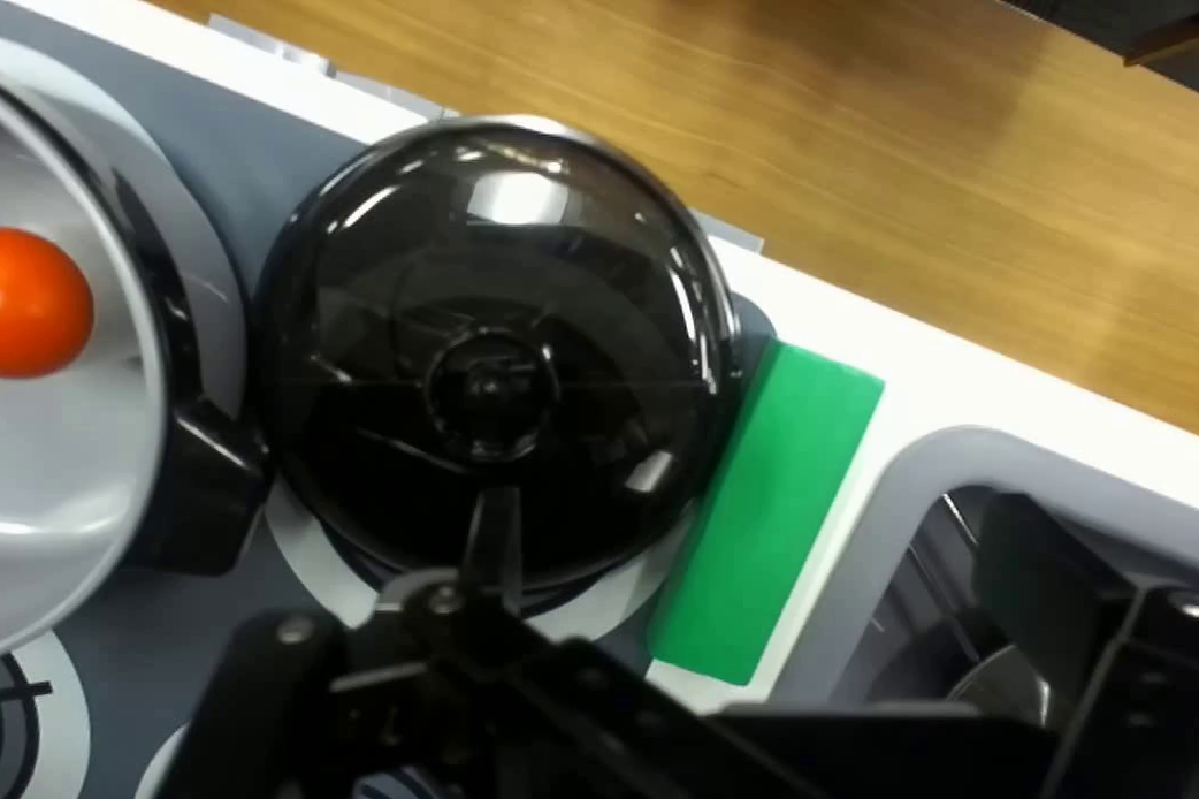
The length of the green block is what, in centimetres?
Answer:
I'd guess 8.8 cm.
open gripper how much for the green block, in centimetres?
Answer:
I'd estimate 2.9 cm.
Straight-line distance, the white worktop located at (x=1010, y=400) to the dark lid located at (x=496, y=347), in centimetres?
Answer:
It's about 13.6 cm.
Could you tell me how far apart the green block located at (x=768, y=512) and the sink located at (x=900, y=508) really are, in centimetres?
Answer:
~4.2 cm
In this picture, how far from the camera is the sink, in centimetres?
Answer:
22.9 cm.
